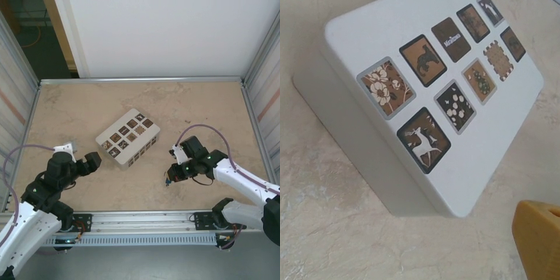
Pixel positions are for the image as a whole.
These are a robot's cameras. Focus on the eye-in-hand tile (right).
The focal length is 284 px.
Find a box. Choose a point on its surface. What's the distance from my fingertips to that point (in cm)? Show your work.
Where the fingertips would meet: pixel (382, 215), depth ≈ 9.4 cm
Box: pixel (441, 85), depth ≈ 24.2 cm
Ahead = object depth − fingertip depth = 24.2 − 9.4 = 14.8 cm
Right of the fingertips ≈ 5.2 cm
Down from the fingertips ≈ -5.7 cm
Total distance = √(ahead² + right² + down²) = √(14.8² + 5.2² + (-5.7)²) = 16.7 cm
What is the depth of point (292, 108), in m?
0.26
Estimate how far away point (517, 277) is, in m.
0.34
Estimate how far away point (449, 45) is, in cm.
26.5
